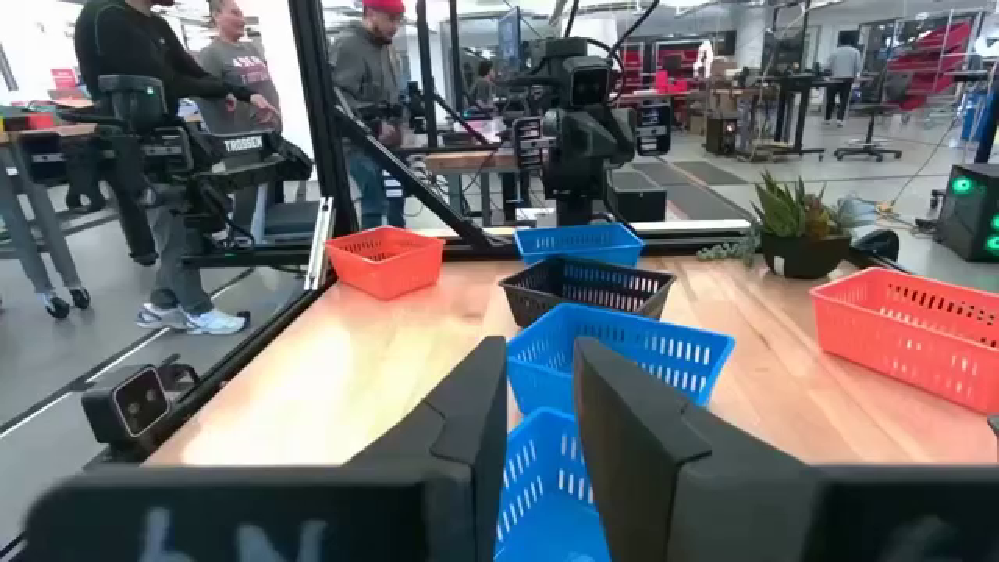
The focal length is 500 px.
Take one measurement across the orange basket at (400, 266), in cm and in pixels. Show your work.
True size: about 15.7 cm
Edge pixels: (337, 275), (442, 249)
Apparent size = sqrt((442 - 337)^2 + (275 - 249)^2) = 108 px
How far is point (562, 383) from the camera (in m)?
0.359
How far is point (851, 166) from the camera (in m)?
4.863
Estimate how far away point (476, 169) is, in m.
2.039
